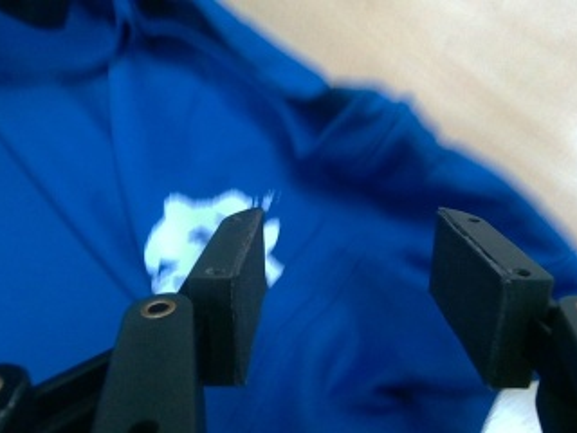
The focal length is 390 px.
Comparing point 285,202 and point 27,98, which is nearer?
point 285,202

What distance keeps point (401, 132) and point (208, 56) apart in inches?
4.33

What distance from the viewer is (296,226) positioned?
15.7 centimetres

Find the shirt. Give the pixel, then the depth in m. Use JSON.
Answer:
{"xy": [69, 181], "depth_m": 0.175}

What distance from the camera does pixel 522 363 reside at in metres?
0.07

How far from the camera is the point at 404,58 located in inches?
8.04

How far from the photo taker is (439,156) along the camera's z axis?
0.480ft

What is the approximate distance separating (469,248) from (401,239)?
6.7cm

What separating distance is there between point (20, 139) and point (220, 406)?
15.9 cm

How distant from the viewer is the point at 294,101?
0.18m

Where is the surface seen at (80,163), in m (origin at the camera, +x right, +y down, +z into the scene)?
(-0.093, -0.024, 0.181)

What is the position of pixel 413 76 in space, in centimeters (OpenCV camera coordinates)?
(6.4, -7.2, 19.6)

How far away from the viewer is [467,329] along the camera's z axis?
0.08m

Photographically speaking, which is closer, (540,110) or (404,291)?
(404,291)

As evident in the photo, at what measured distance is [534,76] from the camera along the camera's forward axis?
0.19 meters

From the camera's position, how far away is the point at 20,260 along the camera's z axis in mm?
158

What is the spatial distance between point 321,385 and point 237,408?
1.05 inches

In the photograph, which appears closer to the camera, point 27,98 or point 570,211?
point 570,211
